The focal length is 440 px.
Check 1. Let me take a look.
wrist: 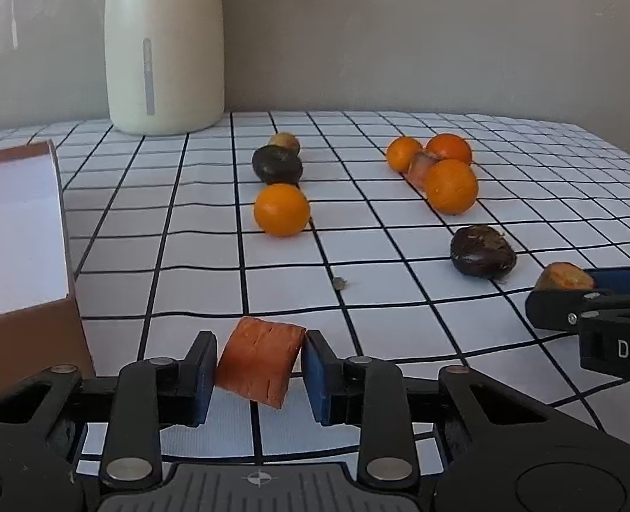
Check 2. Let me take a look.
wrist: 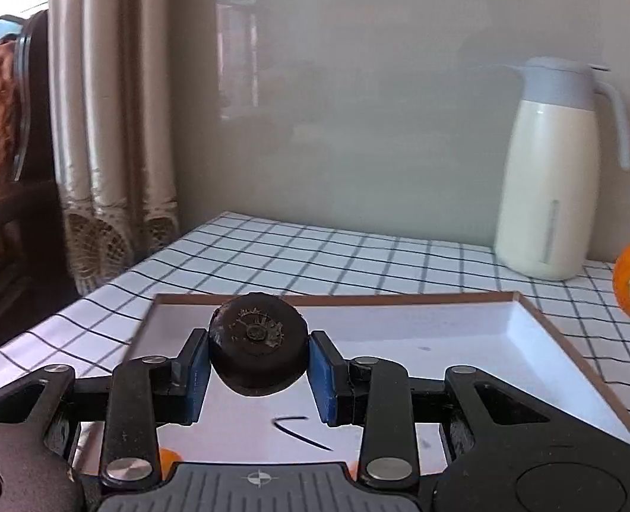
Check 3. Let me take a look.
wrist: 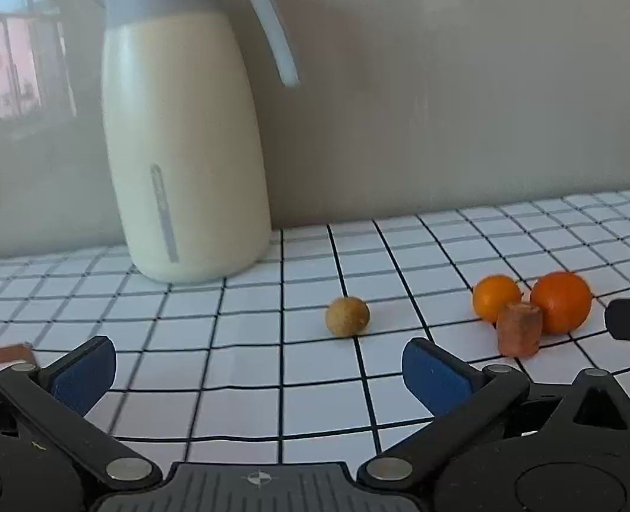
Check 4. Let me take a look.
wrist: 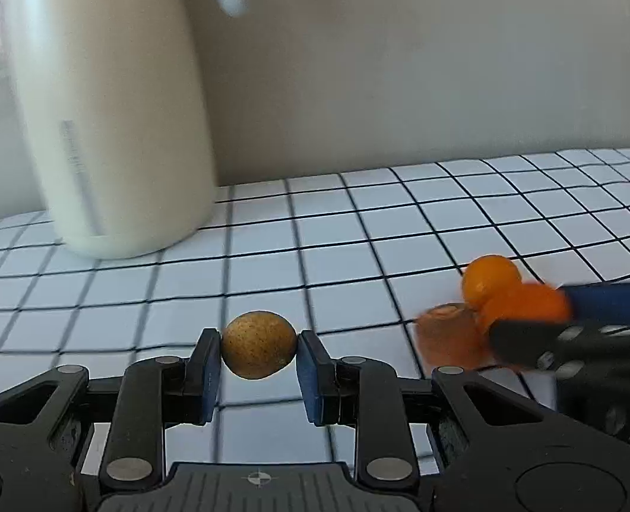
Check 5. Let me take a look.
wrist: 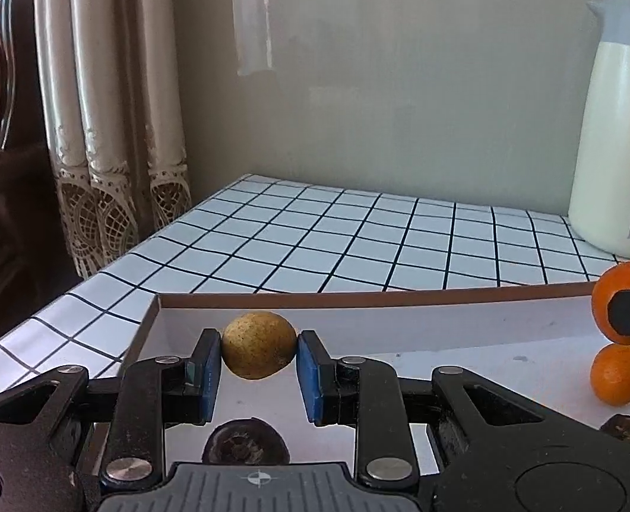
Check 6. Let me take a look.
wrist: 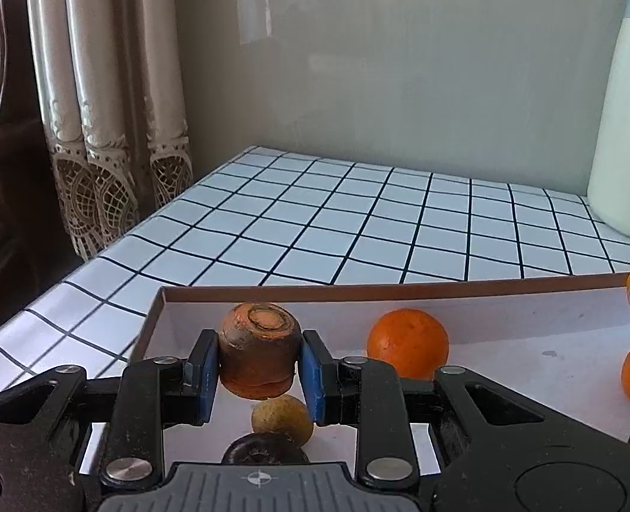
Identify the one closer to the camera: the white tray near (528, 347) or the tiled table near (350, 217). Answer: The nearer one is the white tray.
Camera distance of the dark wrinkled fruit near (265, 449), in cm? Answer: Its depth is about 16.9 centimetres.
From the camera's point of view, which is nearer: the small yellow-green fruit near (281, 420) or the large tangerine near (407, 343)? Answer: the small yellow-green fruit
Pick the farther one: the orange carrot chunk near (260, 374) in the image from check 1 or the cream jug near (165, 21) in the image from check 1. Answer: The cream jug is the farther one.
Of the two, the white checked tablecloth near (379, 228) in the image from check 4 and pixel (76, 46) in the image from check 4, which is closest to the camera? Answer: Pixel (76, 46) in the image from check 4.
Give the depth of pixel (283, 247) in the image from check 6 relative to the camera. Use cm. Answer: 36.6 centimetres.
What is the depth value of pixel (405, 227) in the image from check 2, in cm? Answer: I'd say 67.2 centimetres.
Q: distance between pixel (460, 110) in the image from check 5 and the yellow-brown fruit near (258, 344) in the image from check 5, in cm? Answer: approx 46.6 centimetres
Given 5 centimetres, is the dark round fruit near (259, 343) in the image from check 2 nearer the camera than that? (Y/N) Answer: N
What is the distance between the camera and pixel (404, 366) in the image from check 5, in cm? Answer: Depth: 26.9 centimetres.
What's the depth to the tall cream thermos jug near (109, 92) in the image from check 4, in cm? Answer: I'd say 23.1 centimetres.
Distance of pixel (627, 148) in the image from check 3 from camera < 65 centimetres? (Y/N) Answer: Y
